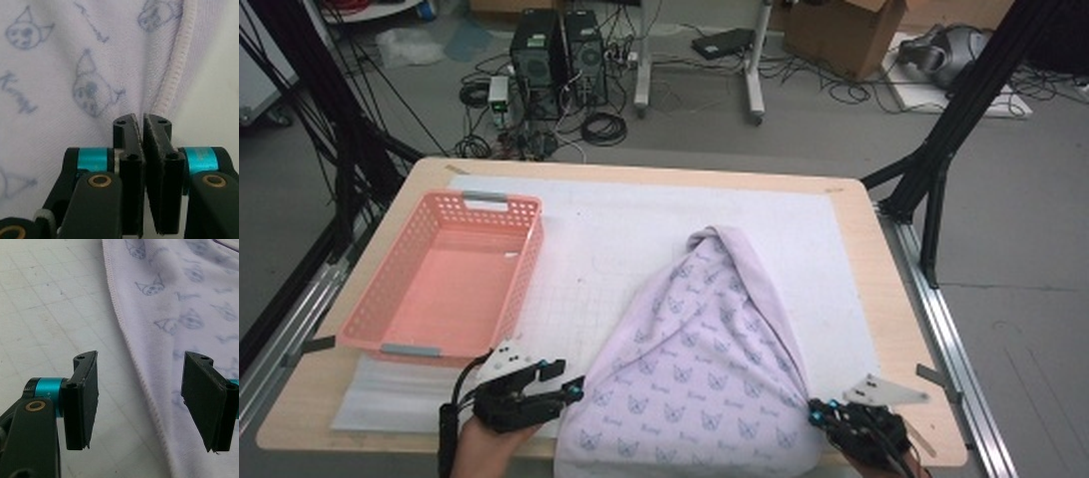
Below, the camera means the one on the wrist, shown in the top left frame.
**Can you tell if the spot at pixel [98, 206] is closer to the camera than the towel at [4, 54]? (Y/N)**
Y

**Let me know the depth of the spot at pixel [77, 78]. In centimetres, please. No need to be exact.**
12

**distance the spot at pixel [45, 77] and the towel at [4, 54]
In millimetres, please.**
28

